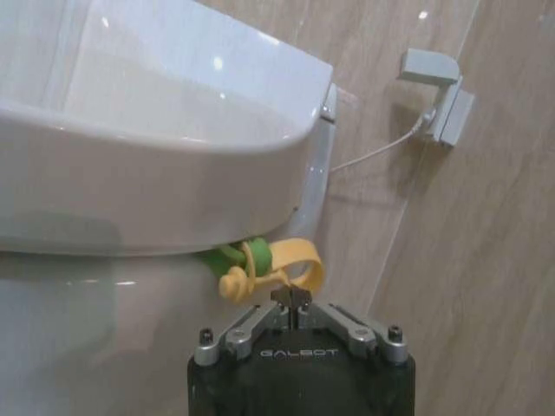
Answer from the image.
Estimate depth: the point at [32, 150]. In centimetres, please.
Answer: Roughly 10 centimetres.
In terms of distance from the camera, does the point at [199, 153] exceed the point at [532, 48]?
Answer: no
Which has more distance from the camera: the point at [366, 208] or the point at [51, 172]?
Answer: The point at [366, 208] is the more distant one.
Let me know the depth of the point at [469, 123]. In centimetres, please.
Answer: Around 54 centimetres.
Distance, the point at [532, 48] to the point at [32, 150], in centimetres?
Answer: Approximately 59 centimetres.
Find the depth of the point at [59, 236]. In centimetres, please.
Answer: It's 12 centimetres away.
